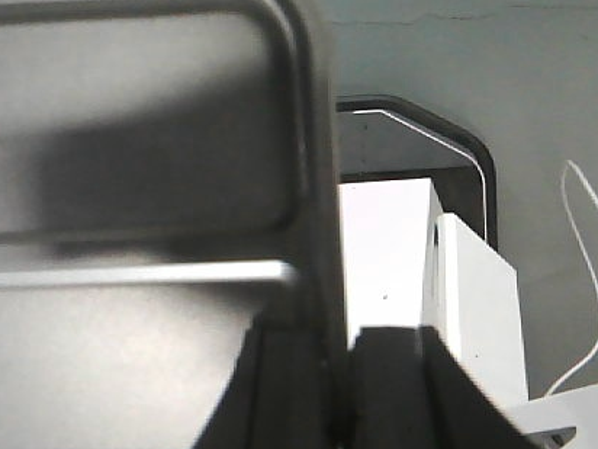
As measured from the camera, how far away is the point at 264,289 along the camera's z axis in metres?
0.139

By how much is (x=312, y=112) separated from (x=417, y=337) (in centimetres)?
4.2

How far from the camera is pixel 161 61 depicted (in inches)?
4.98

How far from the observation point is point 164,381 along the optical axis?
0.478 feet

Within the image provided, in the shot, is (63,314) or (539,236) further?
(539,236)

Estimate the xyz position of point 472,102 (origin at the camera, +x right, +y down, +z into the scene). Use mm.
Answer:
(236, -166, 960)

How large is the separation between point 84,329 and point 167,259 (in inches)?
0.82

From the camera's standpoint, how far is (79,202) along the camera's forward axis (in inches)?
5.48

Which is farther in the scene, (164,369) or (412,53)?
(412,53)

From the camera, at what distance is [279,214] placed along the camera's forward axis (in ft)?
0.444

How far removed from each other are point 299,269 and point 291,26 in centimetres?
4.5

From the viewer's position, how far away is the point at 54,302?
14.3cm

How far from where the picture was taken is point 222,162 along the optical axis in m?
0.134

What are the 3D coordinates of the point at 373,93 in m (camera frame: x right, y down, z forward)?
(0.120, -0.210, 1.138)

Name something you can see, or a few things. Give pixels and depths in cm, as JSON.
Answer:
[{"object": "tray", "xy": [87, 147], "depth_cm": 13.5}]

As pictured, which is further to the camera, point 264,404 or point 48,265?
point 48,265

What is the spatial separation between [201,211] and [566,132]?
0.892 meters

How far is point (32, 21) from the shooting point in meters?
0.126
